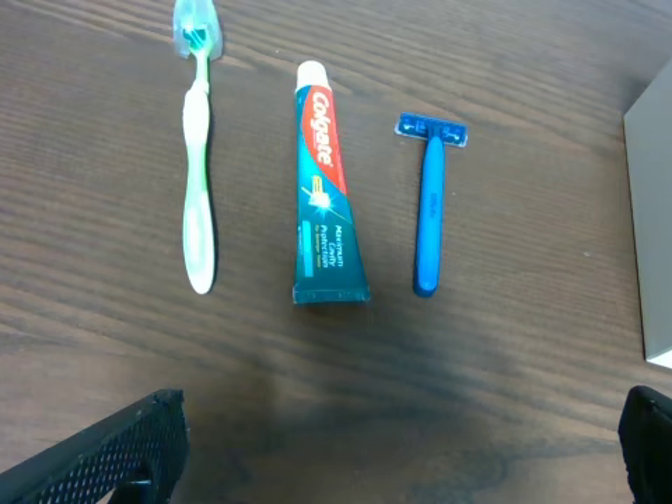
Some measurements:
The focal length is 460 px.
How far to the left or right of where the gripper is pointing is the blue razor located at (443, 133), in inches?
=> Right: 1.1 in
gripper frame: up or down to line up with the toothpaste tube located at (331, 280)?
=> Down
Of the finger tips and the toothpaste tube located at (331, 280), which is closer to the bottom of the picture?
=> The finger tips
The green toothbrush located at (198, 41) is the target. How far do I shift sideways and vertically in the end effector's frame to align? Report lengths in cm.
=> Left: 11.4 cm / up: 6.8 cm
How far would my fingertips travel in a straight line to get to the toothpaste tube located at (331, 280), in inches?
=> 4.5 in
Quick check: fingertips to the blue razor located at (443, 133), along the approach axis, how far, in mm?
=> 201 mm
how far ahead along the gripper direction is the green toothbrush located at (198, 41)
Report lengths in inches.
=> 8.5 in
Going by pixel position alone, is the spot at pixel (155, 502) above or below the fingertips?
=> Below
